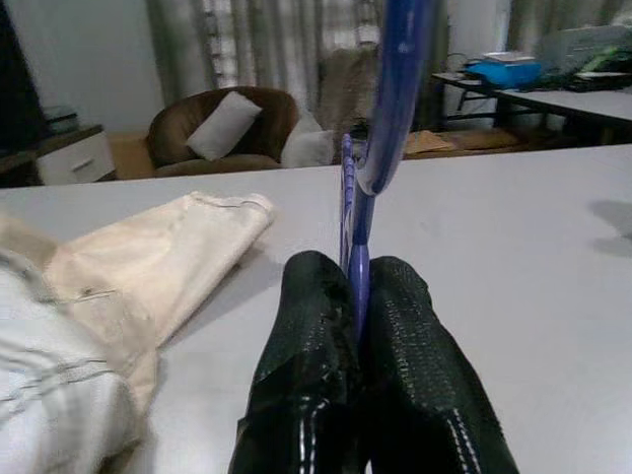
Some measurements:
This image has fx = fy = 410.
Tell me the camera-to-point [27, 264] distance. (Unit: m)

0.226 m

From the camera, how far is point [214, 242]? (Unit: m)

0.358 m

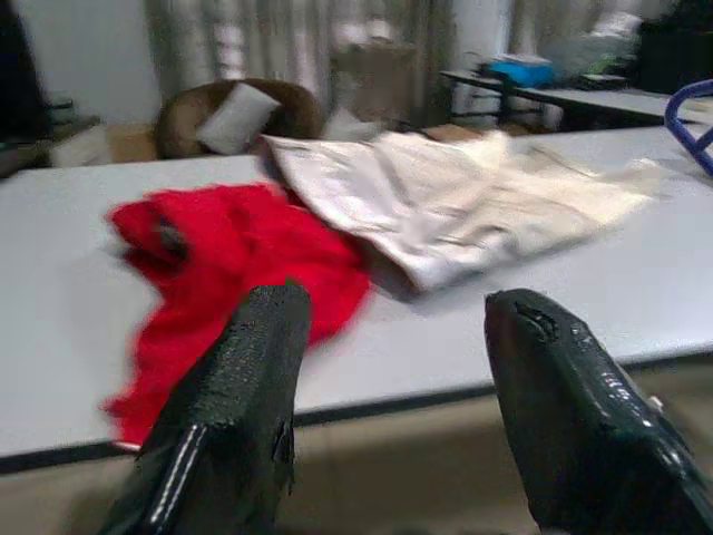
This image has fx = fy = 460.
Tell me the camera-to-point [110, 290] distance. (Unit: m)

0.424 m

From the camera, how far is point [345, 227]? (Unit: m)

0.455 m

